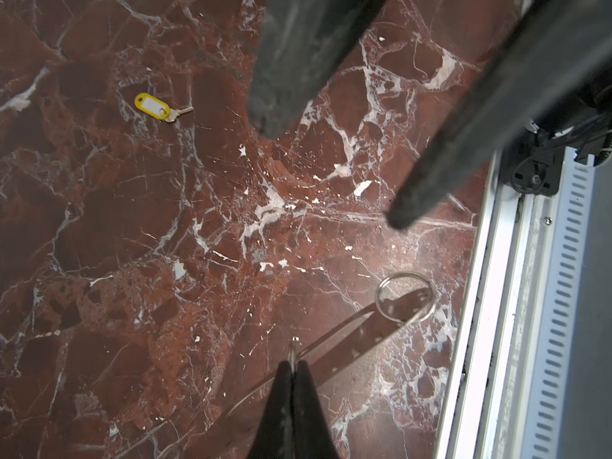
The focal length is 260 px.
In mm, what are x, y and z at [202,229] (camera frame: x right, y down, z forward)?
(-127, 0, 310)

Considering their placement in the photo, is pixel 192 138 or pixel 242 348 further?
pixel 192 138

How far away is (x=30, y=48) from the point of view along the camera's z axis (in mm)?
326

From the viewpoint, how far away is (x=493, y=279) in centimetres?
32.7

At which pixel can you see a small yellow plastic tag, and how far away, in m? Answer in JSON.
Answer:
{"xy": [151, 104], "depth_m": 0.323}

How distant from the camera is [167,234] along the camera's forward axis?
0.306 metres

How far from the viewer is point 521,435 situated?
0.302 m

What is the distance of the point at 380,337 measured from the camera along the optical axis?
1.008 feet

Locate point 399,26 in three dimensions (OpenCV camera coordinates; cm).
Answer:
(13.0, -26.6, 36.6)

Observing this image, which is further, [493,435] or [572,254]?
[572,254]

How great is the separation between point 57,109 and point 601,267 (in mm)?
712

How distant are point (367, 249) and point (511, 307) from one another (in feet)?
0.607

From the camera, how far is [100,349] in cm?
28.4

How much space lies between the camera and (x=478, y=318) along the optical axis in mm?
320

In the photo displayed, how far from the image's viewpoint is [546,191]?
0.335 metres

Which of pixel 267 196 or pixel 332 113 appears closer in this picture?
pixel 267 196

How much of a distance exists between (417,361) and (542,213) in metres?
0.238

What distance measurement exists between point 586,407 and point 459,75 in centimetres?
40.8

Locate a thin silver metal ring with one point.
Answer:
(405, 297)
